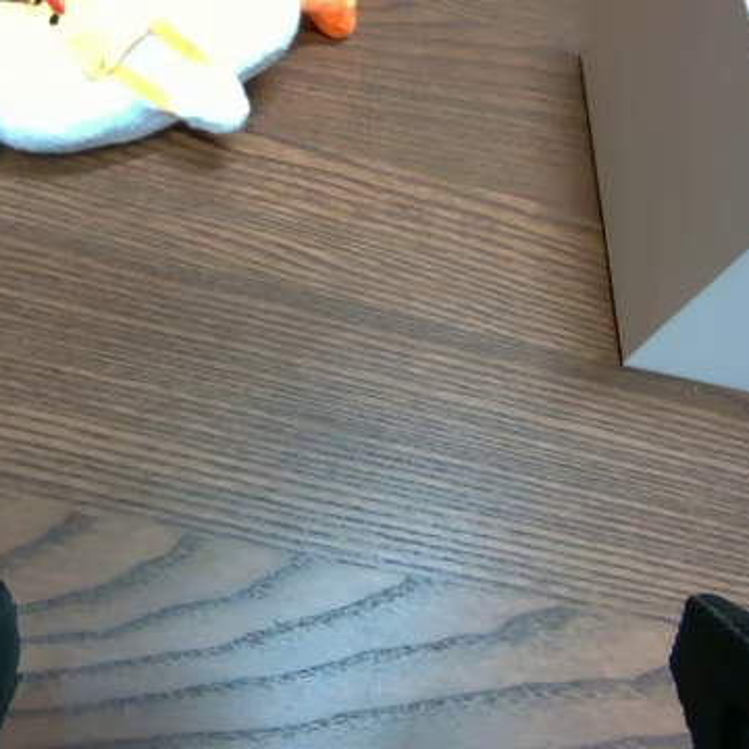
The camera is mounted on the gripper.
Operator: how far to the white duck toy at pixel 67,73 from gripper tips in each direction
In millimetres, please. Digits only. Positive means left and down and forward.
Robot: +90, -65, +163
